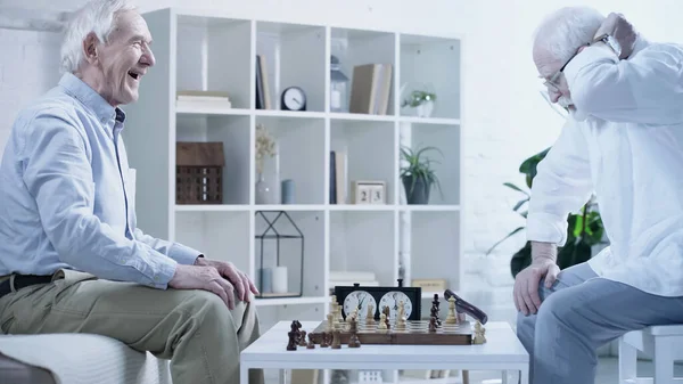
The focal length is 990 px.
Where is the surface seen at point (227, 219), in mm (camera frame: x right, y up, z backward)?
(-495, -118, -4285)

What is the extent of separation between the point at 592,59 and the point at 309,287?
218 cm

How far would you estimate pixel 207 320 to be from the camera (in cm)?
228

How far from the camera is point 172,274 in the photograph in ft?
7.78

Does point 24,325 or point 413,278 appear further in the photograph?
point 413,278

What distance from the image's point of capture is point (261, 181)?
4.26 m

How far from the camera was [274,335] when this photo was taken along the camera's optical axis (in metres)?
2.40

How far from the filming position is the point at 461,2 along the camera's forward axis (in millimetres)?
5230

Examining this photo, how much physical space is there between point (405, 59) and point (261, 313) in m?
1.43

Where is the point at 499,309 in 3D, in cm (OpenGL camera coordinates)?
(84, -63, -529)

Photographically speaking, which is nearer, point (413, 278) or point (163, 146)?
point (163, 146)

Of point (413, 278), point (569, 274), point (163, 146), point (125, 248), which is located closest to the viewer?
point (125, 248)

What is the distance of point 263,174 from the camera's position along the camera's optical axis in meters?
4.46

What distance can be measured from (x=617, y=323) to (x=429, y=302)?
221cm

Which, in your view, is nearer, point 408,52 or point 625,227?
point 625,227

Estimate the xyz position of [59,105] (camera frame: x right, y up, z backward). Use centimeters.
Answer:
(-70, 21, -245)

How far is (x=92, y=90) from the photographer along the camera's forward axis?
2.59m

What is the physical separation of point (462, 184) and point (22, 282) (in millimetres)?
2590

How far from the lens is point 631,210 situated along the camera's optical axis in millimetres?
2512

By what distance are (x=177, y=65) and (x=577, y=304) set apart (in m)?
2.52

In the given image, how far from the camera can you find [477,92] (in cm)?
528

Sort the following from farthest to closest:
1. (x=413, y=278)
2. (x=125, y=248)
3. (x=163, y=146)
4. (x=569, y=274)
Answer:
(x=413, y=278) > (x=163, y=146) > (x=569, y=274) > (x=125, y=248)

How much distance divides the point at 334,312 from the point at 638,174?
0.84 metres
